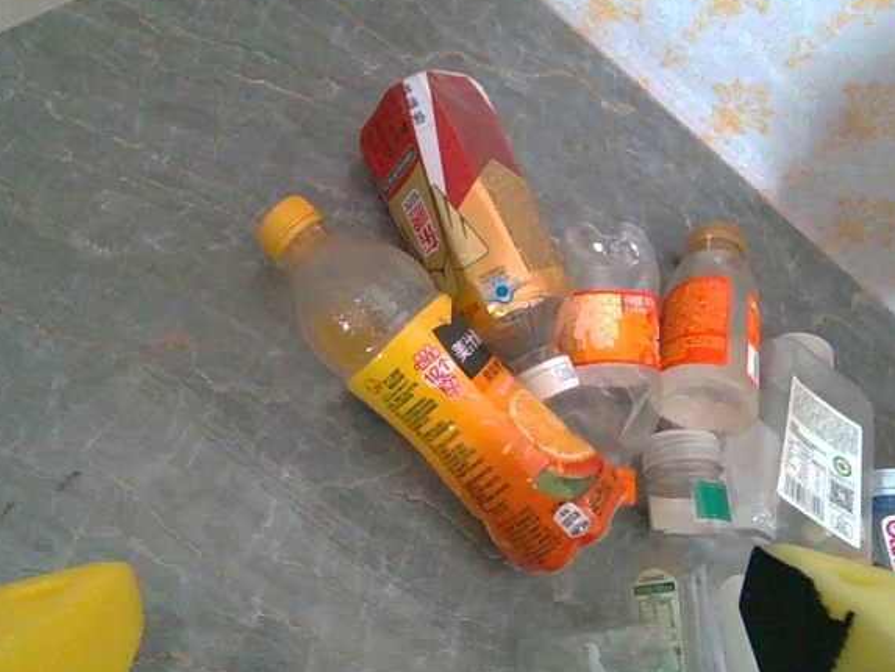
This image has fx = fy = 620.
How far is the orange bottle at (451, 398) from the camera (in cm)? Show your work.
Real span: about 20.2 cm
Edges: (267, 213), (593, 542)
Span in pixels = sqrt((593 - 267)^2 + (542 - 213)^2) = 463 px
Distance from the camera = focal length * real span / span in pixels = 620 * 20.2 / 463 = 27.0 cm
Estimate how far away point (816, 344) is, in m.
0.40
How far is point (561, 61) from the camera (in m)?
0.49
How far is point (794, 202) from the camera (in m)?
0.53
